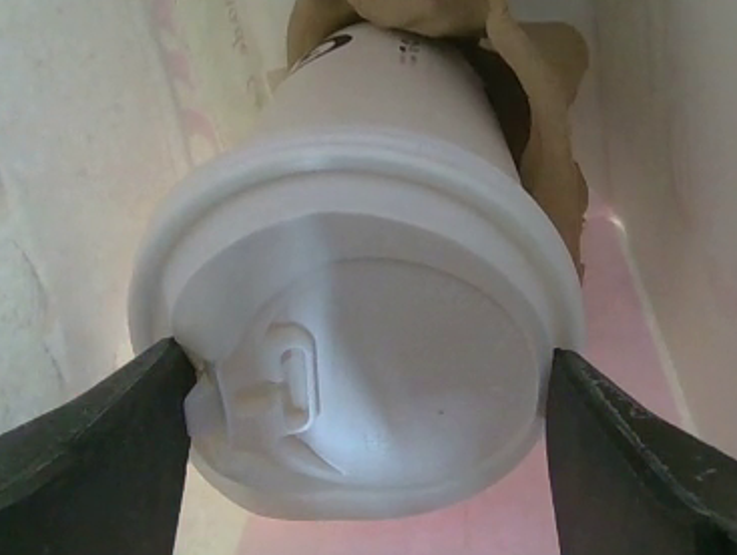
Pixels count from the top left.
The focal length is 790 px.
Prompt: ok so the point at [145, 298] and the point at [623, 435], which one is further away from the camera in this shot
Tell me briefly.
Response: the point at [145, 298]

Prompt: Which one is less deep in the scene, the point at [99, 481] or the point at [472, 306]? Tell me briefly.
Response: Should be the point at [99, 481].

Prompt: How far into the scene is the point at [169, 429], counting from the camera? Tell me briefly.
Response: The point at [169, 429] sits about 5.0 in away.

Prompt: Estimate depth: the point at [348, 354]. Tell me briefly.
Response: It's 5.7 in away.

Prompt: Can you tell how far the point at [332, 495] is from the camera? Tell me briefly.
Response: It's about 5.9 in away.

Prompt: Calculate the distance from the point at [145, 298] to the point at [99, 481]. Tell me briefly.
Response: Around 2.0 in, point to point.

